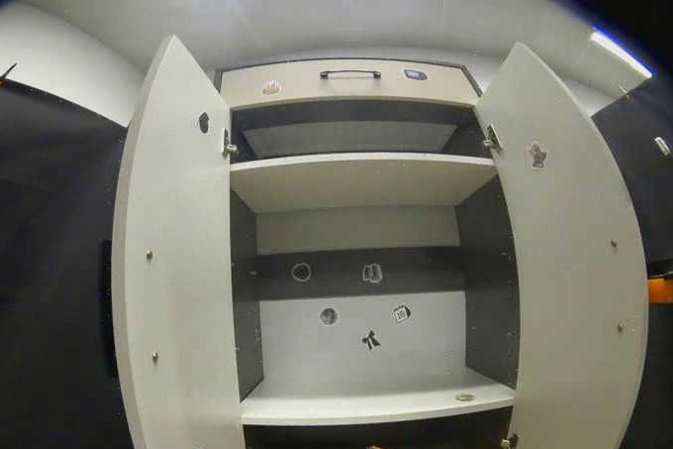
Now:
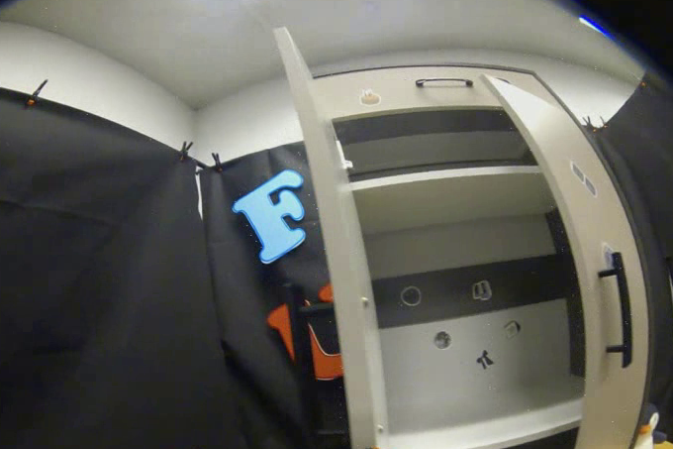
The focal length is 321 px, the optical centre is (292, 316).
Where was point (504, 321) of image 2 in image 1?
[393, 305]
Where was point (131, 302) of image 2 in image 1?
[58, 264]
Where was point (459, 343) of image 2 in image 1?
[345, 321]
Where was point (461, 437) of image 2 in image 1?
[313, 406]
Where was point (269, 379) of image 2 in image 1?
hidden
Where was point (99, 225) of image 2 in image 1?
[39, 192]
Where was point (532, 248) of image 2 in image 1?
[431, 237]
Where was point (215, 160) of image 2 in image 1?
hidden
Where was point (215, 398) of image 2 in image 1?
hidden
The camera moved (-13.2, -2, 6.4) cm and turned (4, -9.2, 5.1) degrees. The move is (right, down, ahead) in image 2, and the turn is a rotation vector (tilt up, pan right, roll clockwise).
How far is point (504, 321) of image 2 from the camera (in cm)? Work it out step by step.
In image 1: (393, 305)
Lens distortion: too large to triangulate
Estimated depth ≈ 59.1 cm
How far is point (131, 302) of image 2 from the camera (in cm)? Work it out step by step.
In image 1: (58, 264)
Lens distortion: too large to triangulate
Estimated depth ≈ 78.7 cm
